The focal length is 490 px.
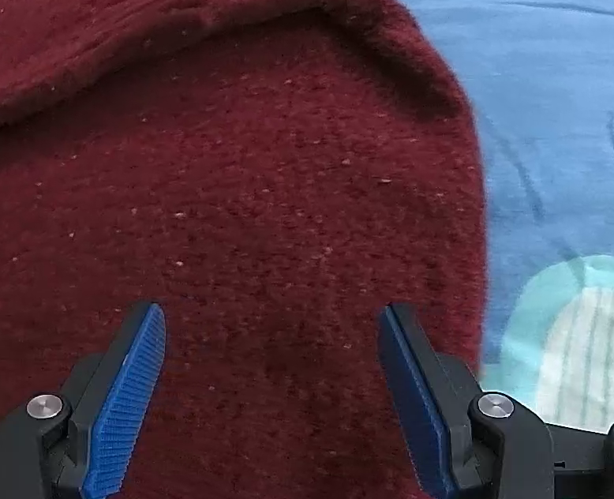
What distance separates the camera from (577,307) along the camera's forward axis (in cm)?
14.7

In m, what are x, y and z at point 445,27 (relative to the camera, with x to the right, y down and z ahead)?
(0.067, -0.102, 0.205)

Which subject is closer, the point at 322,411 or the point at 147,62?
the point at 322,411

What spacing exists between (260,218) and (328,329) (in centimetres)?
4.3

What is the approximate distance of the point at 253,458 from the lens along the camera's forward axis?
0.437 ft

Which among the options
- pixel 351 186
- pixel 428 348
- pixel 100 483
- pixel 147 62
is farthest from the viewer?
pixel 147 62

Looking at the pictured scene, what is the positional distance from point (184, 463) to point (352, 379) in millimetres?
56

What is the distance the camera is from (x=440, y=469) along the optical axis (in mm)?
73

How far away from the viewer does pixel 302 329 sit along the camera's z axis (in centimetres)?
14.4

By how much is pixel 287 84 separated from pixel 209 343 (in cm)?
10.3

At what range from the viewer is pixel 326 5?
181 millimetres

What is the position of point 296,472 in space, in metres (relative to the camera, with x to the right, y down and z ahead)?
(-0.002, 0.064, 0.130)

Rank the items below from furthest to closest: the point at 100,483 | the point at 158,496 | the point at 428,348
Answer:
the point at 158,496 → the point at 428,348 → the point at 100,483

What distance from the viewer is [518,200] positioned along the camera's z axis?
0.164 meters

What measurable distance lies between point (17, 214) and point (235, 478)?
0.431 feet

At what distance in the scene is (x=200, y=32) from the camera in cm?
19.1

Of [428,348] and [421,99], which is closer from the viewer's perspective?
[428,348]

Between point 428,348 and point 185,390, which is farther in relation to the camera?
point 185,390

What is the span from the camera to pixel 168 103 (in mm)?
189

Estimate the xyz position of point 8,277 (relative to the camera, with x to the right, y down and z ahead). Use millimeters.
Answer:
(-114, 14, 162)

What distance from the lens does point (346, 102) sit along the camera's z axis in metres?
0.177

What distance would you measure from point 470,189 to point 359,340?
0.060 meters

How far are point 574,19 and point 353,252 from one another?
6.95 inches
